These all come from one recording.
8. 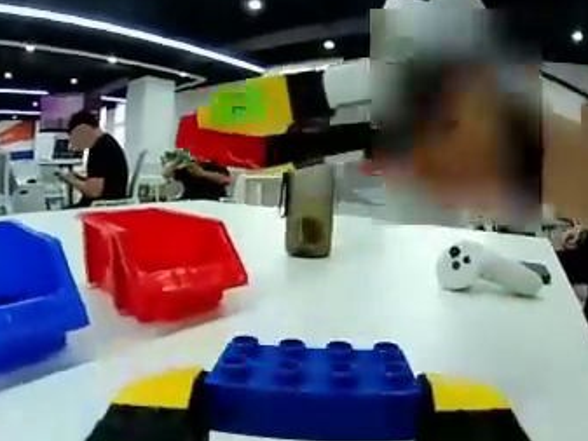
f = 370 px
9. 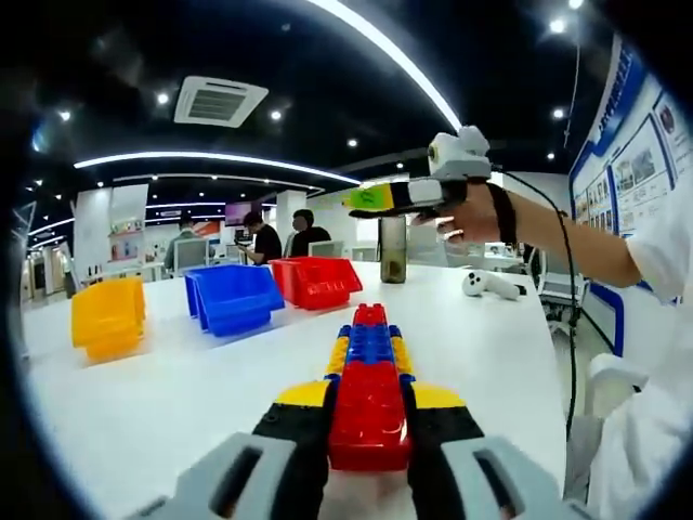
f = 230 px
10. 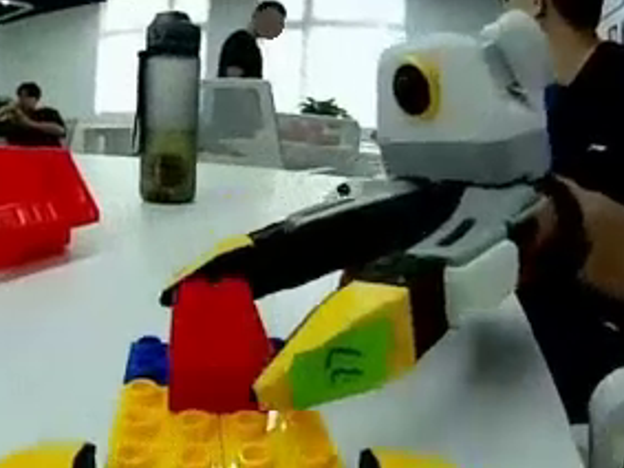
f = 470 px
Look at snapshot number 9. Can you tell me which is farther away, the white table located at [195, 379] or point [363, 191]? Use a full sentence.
Of the white table located at [195, 379] and point [363, 191], the more distant from the viewpoint is point [363, 191].
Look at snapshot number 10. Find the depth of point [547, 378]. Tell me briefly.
Point [547, 378] is at a depth of 216 millimetres.
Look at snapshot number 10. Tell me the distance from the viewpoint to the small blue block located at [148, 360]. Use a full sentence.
The photo places the small blue block located at [148, 360] at a depth of 152 millimetres.
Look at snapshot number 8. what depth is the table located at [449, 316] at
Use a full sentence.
The table located at [449, 316] lies at roughly 327 millimetres from the camera.
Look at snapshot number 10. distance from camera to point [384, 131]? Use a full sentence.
Seen from the camera, point [384, 131] lies at a depth of 219 millimetres.
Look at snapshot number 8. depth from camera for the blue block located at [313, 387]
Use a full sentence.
The blue block located at [313, 387] appears at a camera distance of 98 millimetres.
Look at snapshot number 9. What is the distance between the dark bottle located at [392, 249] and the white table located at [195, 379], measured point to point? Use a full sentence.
The vector from the dark bottle located at [392, 249] to the white table located at [195, 379] has a length of 542 millimetres.
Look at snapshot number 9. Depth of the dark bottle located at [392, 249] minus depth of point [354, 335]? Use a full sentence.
From the camera, the dark bottle located at [392, 249] is more distant than point [354, 335] by 447 millimetres.
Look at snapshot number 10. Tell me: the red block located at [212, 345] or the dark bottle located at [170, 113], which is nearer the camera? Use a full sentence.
From the camera's viewpoint, the closer of the red block located at [212, 345] and the dark bottle located at [170, 113] is the red block.
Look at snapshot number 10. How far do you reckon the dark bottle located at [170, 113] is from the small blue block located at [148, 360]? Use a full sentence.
The vector from the dark bottle located at [170, 113] to the small blue block located at [148, 360] has a length of 439 millimetres.
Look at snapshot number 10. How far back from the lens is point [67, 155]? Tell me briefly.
The camera is separated from point [67, 155] by 331 millimetres.
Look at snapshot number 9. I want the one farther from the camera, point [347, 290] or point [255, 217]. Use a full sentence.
When point [347, 290] and point [255, 217] are compared by camera distance, the farther is point [255, 217].
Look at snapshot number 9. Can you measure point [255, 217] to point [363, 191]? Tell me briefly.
The straight-line distance between point [255, 217] and point [363, 191] is 2646 millimetres.
